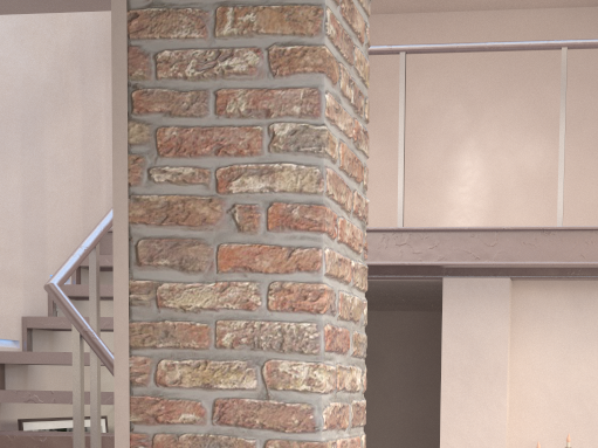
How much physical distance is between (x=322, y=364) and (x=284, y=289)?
6.6 inches

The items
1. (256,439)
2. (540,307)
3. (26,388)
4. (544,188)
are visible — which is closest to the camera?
(256,439)

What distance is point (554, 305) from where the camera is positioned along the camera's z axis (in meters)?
6.34

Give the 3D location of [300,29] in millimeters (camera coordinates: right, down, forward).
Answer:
(9, -372, 2273)

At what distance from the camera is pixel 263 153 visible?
2265 mm

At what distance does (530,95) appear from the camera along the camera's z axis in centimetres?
842

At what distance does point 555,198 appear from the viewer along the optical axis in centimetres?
824

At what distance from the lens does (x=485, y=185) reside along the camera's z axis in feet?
27.6

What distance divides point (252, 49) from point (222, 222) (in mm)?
345

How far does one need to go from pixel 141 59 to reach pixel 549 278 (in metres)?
4.40

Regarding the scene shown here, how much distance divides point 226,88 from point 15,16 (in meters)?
3.75

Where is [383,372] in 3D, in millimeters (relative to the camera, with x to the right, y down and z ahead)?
(695, 1231, 8999)

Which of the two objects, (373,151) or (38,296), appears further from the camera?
(373,151)

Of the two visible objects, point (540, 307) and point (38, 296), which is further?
point (540, 307)

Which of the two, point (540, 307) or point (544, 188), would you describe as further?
point (544, 188)

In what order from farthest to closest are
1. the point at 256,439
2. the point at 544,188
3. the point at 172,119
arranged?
the point at 544,188 > the point at 172,119 > the point at 256,439

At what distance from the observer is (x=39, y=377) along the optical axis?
5685 mm

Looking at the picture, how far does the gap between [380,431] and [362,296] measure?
21.7 ft

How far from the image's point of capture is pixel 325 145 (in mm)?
2230

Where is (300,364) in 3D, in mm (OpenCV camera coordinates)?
(-1, 280, 2171)

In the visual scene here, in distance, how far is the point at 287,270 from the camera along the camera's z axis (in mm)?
2209

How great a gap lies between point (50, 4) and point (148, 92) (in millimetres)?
588

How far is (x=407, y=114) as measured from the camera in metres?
8.66
